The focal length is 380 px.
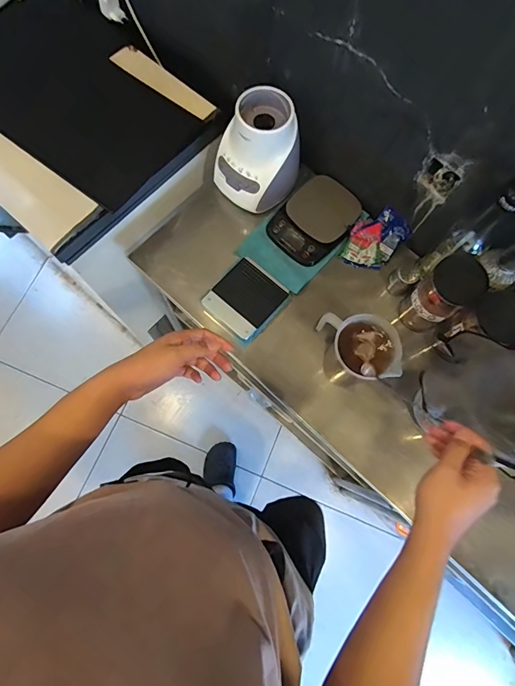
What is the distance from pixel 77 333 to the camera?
1616 millimetres

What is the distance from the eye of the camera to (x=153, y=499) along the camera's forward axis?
39.0 centimetres

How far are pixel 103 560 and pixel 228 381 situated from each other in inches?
48.88

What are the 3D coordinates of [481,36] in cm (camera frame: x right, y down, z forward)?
(29.2, -39.9, 49.9)

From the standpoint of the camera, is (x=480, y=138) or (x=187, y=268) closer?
(x=480, y=138)

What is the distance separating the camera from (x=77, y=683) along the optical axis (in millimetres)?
195

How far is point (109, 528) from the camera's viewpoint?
0.308 meters

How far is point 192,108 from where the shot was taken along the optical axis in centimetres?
104.6

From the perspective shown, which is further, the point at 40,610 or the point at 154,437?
the point at 154,437

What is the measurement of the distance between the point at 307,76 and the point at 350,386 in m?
0.616

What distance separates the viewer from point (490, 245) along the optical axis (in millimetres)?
677

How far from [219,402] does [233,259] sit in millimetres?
767

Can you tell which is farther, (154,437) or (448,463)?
(154,437)

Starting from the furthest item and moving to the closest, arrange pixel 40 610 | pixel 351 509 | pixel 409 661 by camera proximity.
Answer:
pixel 351 509 → pixel 409 661 → pixel 40 610

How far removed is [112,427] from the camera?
1424 millimetres

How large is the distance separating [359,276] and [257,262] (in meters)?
0.228

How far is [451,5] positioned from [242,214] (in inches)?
19.46

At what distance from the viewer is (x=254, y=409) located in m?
1.490

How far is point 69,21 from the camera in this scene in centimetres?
104.7

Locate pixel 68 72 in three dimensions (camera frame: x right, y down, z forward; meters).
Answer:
(-0.556, -0.793, 1.126)

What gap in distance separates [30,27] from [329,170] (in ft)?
2.885

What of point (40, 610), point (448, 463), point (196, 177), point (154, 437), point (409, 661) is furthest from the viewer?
point (154, 437)

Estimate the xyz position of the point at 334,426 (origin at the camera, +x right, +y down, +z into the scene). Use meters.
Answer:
(0.164, 0.178, 0.817)
